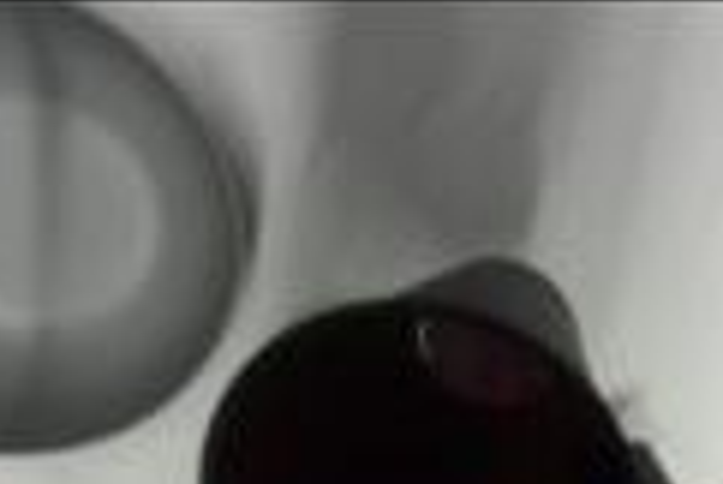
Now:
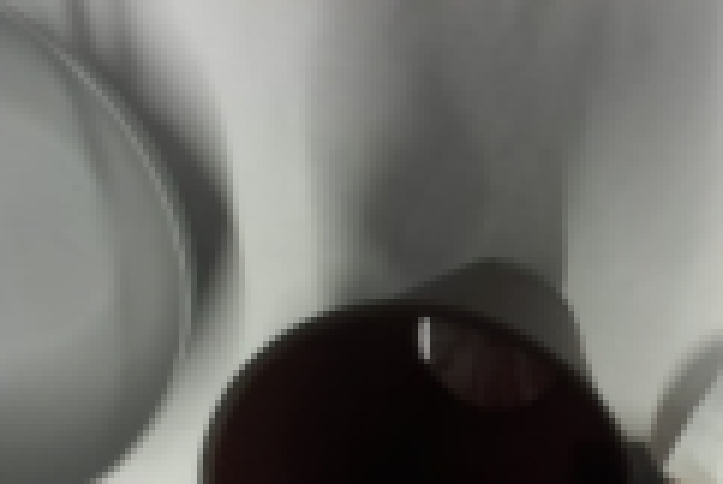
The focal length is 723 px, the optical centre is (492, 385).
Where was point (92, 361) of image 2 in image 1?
[115, 339]
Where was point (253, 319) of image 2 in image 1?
[257, 325]
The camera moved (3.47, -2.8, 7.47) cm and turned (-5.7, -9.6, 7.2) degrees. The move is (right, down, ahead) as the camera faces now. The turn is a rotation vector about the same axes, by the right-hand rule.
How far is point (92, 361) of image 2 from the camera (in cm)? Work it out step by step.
In image 1: (115, 339)
Lens distortion: small
Without the rotation = (115, 339) rotated by (5.7, 9.6, -7.2) degrees = (249, 309)
Parallax in x = 249 - 92 = 157 px
Pixels from centre = 249 - 492 = -243 px
Depth = (focal length * move right - pixels from centre * move ahead) / parallax = (723 * 3.47 - (-243) * 7.47) / 157 = (2508.81 - (-1815.21)) / 157 = 4324.02 / 157 = 27.5 cm
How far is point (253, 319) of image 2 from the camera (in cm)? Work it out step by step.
In image 1: (257, 325)
Lens distortion: small
Without the rotation = (257, 325) rotated by (5.7, 9.6, -7.2) degrees = (373, 277)
Parallax in x = 373 - 253 = 120 px
Pixels from centre = 373 - 492 = -119 px
Depth = (focal length * move right - pixels from centre * move ahead) / parallax = (723 * 3.47 - (-119) * 7.47) / 120 = (2508.81 - (-888.93)) / 120 = 3397.74 / 120 = 28.3 cm
